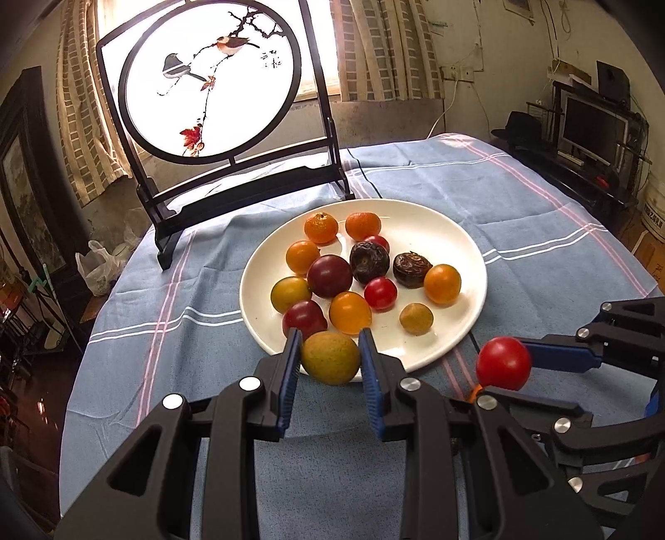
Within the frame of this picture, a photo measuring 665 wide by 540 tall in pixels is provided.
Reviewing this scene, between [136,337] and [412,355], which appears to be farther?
[136,337]

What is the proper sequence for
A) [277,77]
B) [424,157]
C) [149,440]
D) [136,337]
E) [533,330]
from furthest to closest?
[424,157]
[277,77]
[136,337]
[533,330]
[149,440]

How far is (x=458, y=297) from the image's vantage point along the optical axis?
22.5 centimetres

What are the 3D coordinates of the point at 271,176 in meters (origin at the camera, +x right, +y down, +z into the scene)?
(-0.099, -0.167, 0.410)

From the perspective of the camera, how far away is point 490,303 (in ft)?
0.735

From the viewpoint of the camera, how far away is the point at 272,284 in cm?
28.2

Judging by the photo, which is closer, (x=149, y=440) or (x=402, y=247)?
(x=149, y=440)

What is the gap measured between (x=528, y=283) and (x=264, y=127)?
433mm

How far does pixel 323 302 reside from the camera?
0.258m

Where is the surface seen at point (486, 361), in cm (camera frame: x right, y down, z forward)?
(7.5, 4.2, 10.0)

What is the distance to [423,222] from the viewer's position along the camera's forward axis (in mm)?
307

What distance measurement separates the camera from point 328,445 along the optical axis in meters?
0.162

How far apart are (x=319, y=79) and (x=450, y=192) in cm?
28.8

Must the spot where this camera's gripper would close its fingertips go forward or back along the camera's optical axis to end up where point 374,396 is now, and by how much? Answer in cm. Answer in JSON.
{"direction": "back", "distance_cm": 5.3}

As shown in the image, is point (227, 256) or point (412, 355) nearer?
point (412, 355)

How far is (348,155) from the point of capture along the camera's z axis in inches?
22.79

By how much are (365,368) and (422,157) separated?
1.871 feet

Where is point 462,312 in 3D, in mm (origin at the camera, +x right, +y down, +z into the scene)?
(120, 35, 206)

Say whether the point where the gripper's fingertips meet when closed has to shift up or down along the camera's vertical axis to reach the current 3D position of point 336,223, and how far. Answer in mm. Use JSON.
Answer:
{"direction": "up", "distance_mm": 98}

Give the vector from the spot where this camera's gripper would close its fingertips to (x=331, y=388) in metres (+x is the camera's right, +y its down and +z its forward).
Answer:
(0.003, 0.061, 0.067)

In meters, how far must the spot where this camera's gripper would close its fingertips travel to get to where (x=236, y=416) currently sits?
0.074

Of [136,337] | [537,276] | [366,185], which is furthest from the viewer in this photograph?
[366,185]

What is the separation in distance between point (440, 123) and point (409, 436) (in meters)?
1.261

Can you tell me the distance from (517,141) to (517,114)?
141 millimetres

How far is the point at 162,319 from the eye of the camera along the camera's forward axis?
28.5 centimetres

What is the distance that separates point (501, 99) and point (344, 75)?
0.883 meters

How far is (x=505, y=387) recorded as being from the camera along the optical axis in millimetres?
89
